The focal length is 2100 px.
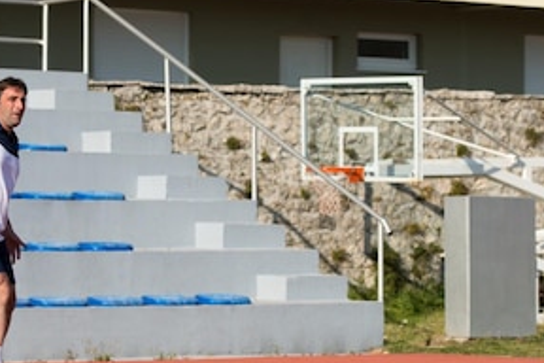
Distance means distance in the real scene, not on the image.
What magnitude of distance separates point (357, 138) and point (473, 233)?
4957mm

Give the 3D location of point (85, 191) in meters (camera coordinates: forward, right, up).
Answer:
(22.28, -1.97, -0.11)

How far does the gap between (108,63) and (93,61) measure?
350 mm

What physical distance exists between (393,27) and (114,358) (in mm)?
14536

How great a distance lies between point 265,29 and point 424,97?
355 centimetres

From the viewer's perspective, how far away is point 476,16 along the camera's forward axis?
112 feet

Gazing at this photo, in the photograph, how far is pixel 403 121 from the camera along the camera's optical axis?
27.1m

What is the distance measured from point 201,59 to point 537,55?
639cm

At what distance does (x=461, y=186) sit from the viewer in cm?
2893

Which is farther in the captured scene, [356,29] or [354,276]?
[356,29]

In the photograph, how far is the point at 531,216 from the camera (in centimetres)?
2302

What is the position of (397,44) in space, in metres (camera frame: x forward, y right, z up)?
(33.59, 1.99, 2.17)

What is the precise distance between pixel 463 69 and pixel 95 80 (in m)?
7.37

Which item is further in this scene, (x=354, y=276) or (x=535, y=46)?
(x=535, y=46)

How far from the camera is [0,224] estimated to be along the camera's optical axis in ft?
48.3

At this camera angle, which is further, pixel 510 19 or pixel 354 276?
pixel 510 19

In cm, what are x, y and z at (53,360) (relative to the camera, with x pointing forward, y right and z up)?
(1954, -203, -167)

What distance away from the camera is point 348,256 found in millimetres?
27411

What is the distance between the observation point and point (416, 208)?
2841 cm

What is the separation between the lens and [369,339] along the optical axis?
21407mm

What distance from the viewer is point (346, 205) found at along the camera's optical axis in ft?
89.7
